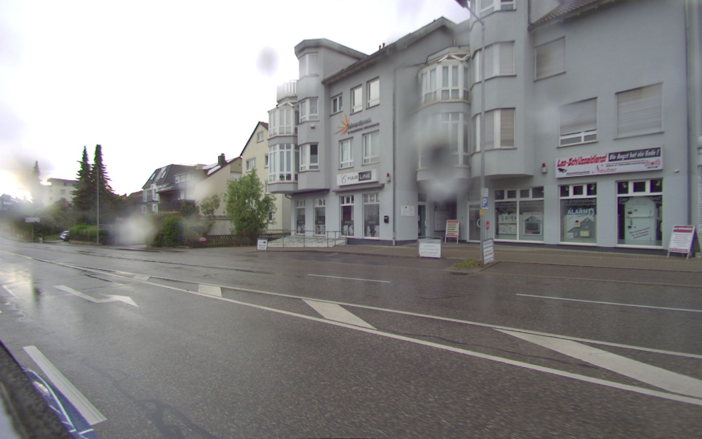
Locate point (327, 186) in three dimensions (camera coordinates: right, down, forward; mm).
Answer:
(-1104, -1930, 22546)

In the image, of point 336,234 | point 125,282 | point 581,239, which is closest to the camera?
point 125,282

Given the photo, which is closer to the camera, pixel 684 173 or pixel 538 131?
pixel 684 173

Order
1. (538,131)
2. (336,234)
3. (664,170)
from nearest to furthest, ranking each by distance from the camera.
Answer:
(664,170), (538,131), (336,234)

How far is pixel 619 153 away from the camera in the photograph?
13441 millimetres

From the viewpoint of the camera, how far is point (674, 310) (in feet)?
40.6

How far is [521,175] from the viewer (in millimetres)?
16075

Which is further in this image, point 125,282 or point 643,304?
point 643,304

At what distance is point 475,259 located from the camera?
1300cm

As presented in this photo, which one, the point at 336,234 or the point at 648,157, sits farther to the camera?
the point at 336,234

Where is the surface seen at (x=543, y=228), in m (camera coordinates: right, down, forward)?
(8.75, 0.42, 16.15)

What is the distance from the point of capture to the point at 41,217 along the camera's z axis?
70.3 m

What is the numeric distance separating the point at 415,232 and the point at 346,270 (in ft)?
25.0

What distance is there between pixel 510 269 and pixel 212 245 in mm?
25336

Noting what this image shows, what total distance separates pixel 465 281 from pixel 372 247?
10.1 meters

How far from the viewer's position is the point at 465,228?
18856 millimetres

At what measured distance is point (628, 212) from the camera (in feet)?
45.1

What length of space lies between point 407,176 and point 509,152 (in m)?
4.94

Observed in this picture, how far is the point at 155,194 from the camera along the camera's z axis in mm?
63036

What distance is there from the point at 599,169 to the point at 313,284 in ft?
54.5

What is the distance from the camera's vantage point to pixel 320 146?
22.5m

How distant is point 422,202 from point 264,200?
15878 mm

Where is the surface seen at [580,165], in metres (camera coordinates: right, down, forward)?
(9.35, -2.05, 14.55)
